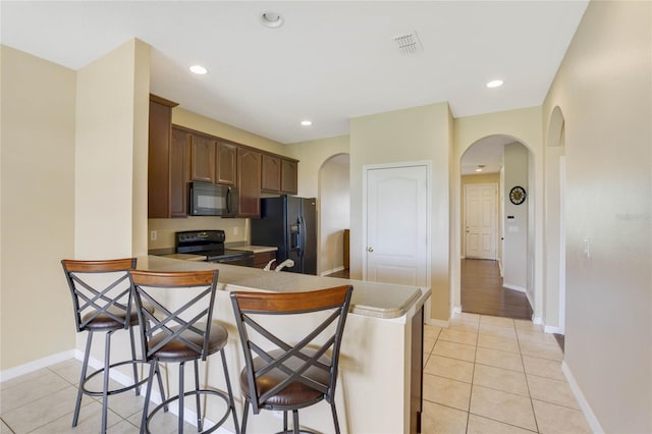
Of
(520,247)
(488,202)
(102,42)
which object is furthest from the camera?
(488,202)

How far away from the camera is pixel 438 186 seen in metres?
3.53

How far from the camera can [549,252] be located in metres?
3.30

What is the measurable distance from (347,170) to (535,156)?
4.51m

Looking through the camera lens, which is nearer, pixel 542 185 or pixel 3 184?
pixel 3 184

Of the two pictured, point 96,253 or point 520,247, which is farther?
point 520,247

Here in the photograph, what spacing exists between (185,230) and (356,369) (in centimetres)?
331

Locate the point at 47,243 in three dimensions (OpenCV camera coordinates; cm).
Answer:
(-245, 24, 254)

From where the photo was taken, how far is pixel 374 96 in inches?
131

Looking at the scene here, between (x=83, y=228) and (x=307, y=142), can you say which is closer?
(x=83, y=228)

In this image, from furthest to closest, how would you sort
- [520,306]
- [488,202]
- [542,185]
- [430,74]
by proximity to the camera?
1. [488,202]
2. [520,306]
3. [542,185]
4. [430,74]

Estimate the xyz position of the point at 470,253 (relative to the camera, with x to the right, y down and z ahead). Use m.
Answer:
(4.57, 1.15, 9.16)

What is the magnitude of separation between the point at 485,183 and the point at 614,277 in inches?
323

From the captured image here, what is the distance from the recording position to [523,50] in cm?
239

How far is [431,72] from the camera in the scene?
2762 millimetres

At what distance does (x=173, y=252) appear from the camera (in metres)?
3.70

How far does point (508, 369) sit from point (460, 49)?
2756 millimetres

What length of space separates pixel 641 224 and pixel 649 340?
485 mm

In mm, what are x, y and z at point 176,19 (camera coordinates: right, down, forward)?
(-1047, -1383, 2027)

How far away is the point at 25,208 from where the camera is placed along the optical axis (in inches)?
94.8

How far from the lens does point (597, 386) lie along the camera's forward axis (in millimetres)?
1747

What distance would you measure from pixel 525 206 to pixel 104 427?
239 inches

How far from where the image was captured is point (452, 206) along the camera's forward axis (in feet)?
12.4
